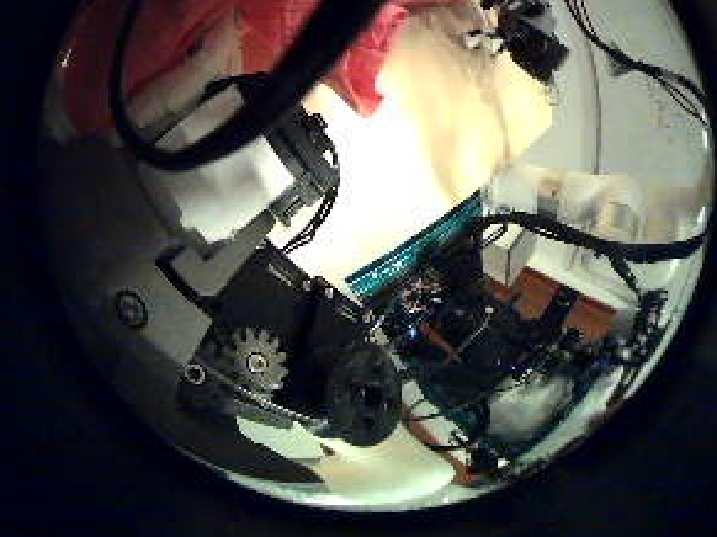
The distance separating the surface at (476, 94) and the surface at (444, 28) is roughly 11 cm.
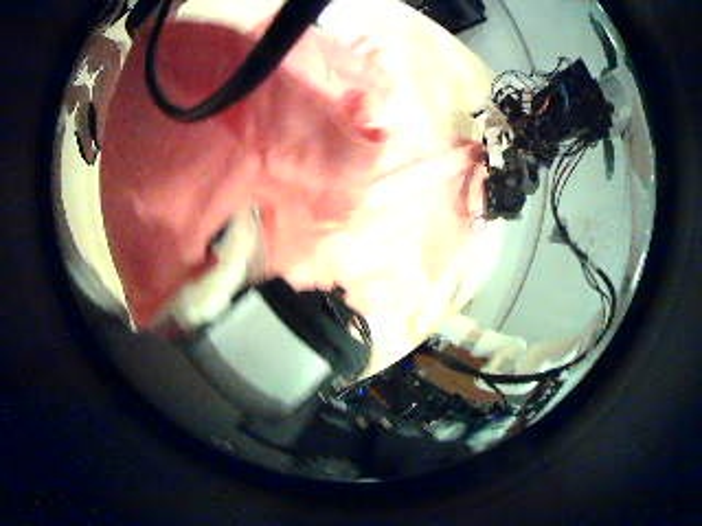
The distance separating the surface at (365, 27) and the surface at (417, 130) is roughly 16 cm.
